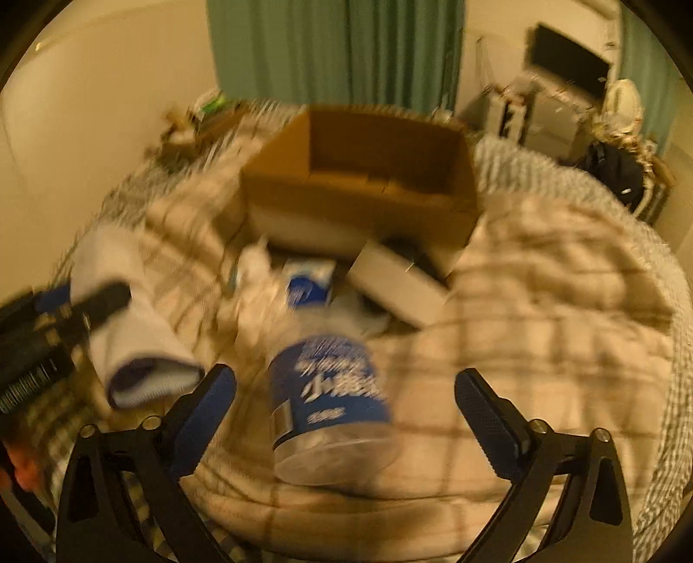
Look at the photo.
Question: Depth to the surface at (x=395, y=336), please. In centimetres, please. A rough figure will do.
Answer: Looks like 21 centimetres.

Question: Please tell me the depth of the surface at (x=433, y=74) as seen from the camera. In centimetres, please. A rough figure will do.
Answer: 159 centimetres or so.

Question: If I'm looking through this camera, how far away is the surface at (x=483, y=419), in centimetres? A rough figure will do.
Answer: Close to 8 centimetres.

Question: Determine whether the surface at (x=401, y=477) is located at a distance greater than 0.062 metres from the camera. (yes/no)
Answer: yes

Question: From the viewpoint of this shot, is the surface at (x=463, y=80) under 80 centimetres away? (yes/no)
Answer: no

